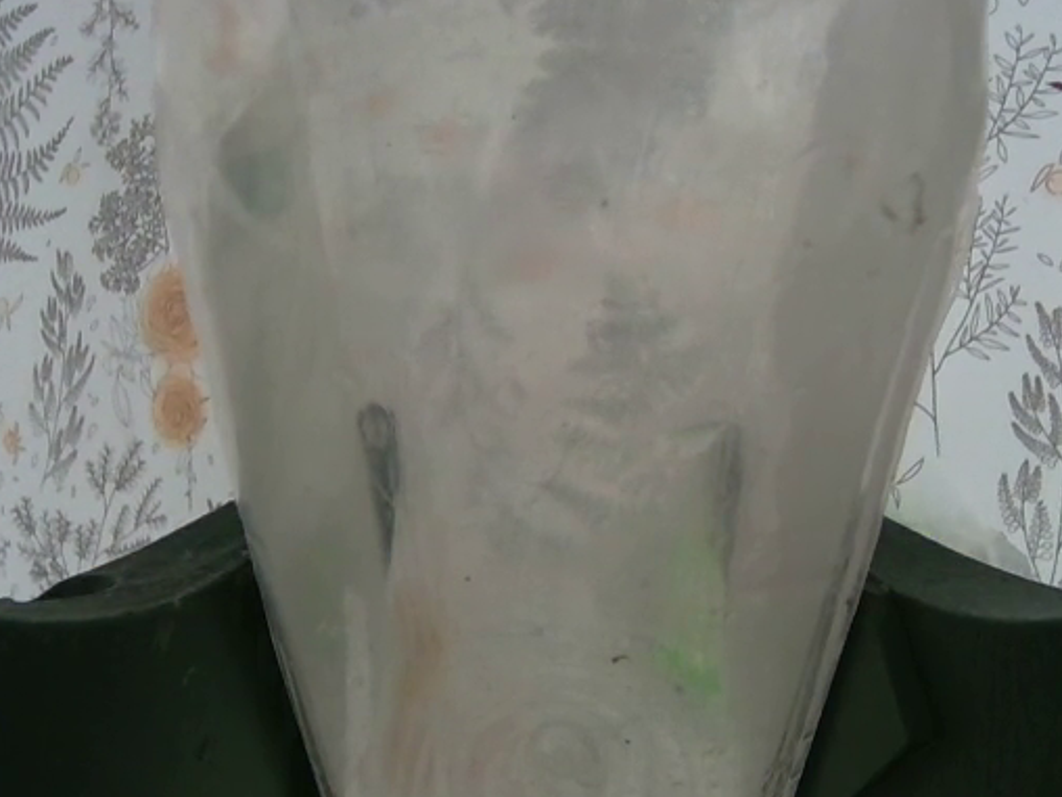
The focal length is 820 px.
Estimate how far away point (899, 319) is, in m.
0.265
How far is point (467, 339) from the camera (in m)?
0.304
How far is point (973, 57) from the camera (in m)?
0.263
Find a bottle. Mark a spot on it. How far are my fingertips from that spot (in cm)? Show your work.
Where the fingertips would meet: at (552, 435), depth ≈ 14.9 cm
Bottle: at (569, 137), depth ≈ 28.7 cm
Forward = object depth - fingertip depth = 28.7 - 14.9 = 13.8 cm
Right of the fingertips ≈ 0.7 cm
Down from the fingertips ≈ -8.7 cm
Distance = √(forward² + right² + down²) = √(13.8² + 0.7² + (-8.7)²) = 16.3 cm
